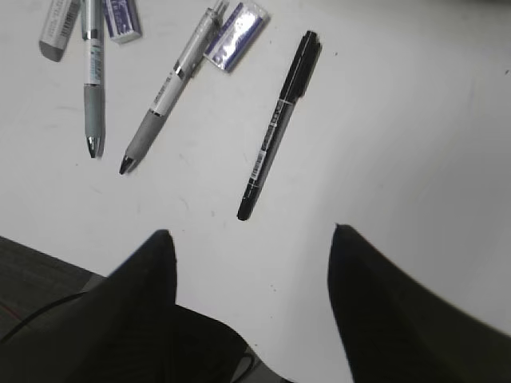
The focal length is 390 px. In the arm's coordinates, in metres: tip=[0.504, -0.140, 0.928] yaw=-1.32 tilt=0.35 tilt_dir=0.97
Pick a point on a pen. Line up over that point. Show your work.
Pen: pixel (302, 67)
Where the gripper would land: (301, 178)
Error right in the image ≈ -0.001 m
Error up in the image ≈ 0.073 m
Image right, in the arm's axes = (cos(yaw), sin(yaw)) = (cos(-1.32), sin(-1.32)) = (0.248, -0.969)
Image up, in the arm's axes = (-sin(yaw), cos(yaw)) = (0.969, 0.248)
Move = error right × image right + error up × image up = -0.001 × (0.248, -0.969) + 0.073 × (0.969, 0.248) = (0.070, 0.019) m
Target = tip + move = (0.504, -0.140) + (0.070, 0.019) = (0.574, -0.121) m
Length of the move = √(0.070² + 0.019²) = 0.073 m
Already lined up (within 0.02 m)? 0.073 ≥ 0.02, so no
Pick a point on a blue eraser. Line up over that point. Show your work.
Blue eraser: pixel (121, 16)
Where the gripper would land: (301, 178)
Error right in the image ≈ -0.126 m
Error up in the image ≈ 0.111 m
Image right, in the arm's axes = (cos(yaw), sin(yaw)) = (cos(-1.32), sin(-1.32)) = (0.248, -0.969)
Image up, in the arm's axes = (-sin(yaw), cos(yaw)) = (0.969, 0.248)
Move = error right × image right + error up × image up = -0.126 × (0.248, -0.969) + 0.111 × (0.969, 0.248) = (0.076, 0.150) m
Target = tip + move = (0.504, -0.140) + (0.076, 0.150) = (0.580, 0.010) m
Length of the move = √(0.076² + 0.150²) = 0.168 m
Already lined up (within 0.02 m)? 0.168 ≥ 0.02, so no
